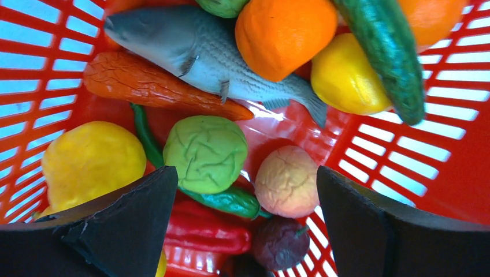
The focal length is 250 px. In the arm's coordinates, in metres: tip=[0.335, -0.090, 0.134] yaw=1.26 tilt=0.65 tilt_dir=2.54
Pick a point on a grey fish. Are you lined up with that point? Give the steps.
Grey fish: pixel (177, 36)
Where the gripper would land if it went straight down: (233, 153)
Error right in the image ≈ -0.035 m
Error up in the image ≈ 0.083 m
Image right, in the arm's axes = (cos(yaw), sin(yaw)) = (cos(1.26), sin(1.26)) = (0.306, 0.952)
Image up, in the arm's axes = (-sin(yaw), cos(yaw)) = (-0.952, 0.306)
Move = error right × image right + error up × image up = -0.035 × (0.306, 0.952) + 0.083 × (-0.952, 0.306) = (-0.090, -0.008) m
Goal = tip + move = (0.335, -0.090) + (-0.090, -0.008) = (0.245, -0.098) m
Length of the move = √((-0.090)² + (-0.008)²) = 0.090 m
Lined up (within 0.02 m)? 0.090 ≥ 0.02, so no
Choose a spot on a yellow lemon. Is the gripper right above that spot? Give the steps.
Yellow lemon: pixel (94, 158)
Where the gripper would land if it went straight down: (233, 153)
Error right in the image ≈ -0.096 m
Error up in the image ≈ 0.002 m
Image right, in the arm's axes = (cos(yaw), sin(yaw)) = (cos(1.26), sin(1.26)) = (0.306, 0.952)
Image up, in the arm's axes = (-sin(yaw), cos(yaw)) = (-0.952, 0.306)
Move = error right × image right + error up × image up = -0.096 × (0.306, 0.952) + 0.002 × (-0.952, 0.306) = (-0.031, -0.091) m
Goal = tip + move = (0.335, -0.090) + (-0.031, -0.091) = (0.304, -0.181) m
Length of the move = √((-0.031)² + (-0.091)²) = 0.096 m
Lined up (within 0.02 m)? 0.096 ≥ 0.02, so no
